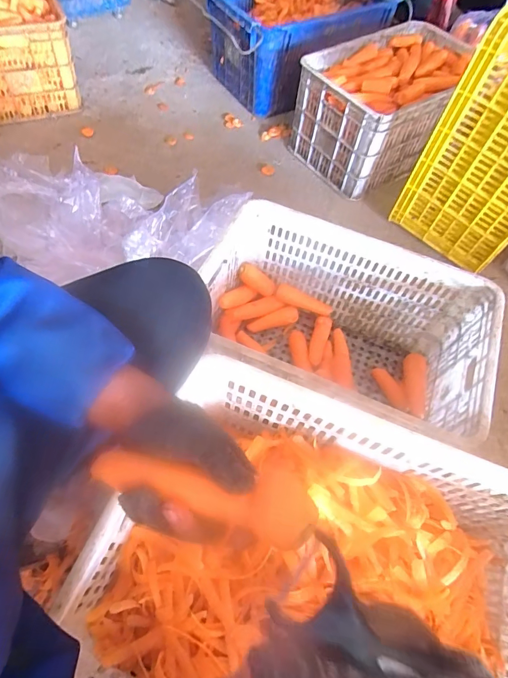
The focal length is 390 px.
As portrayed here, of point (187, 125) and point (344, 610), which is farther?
point (187, 125)

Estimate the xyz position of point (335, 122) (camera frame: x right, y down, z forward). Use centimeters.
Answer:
(23.4, -62.7, 118.3)

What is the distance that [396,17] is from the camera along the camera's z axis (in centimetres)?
138.0

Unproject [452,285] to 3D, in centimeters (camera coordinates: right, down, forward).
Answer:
(38.3, -10.2, 79.2)

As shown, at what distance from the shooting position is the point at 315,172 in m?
1.340

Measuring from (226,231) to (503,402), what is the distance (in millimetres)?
766

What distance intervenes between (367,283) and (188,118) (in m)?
1.007

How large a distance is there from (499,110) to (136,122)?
113.8 cm

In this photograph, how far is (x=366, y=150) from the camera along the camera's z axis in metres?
1.160

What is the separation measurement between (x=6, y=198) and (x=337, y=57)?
107.8 centimetres

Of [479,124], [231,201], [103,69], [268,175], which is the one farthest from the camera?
[103,69]

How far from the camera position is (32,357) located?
12.73 inches

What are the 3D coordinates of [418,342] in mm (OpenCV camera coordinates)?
(386, 11, 954)

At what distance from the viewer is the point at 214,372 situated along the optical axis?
0.588m

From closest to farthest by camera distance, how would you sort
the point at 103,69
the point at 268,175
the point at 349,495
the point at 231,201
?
the point at 349,495
the point at 231,201
the point at 268,175
the point at 103,69

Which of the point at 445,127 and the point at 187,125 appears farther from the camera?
the point at 187,125

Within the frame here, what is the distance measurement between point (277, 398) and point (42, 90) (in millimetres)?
1391

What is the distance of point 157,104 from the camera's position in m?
1.471

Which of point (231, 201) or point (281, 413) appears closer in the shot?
point (281, 413)

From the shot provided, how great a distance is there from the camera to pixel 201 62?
5.188 feet

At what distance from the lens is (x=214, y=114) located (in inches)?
56.98

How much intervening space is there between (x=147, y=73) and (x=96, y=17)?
490 mm

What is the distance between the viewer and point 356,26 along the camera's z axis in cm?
132.7
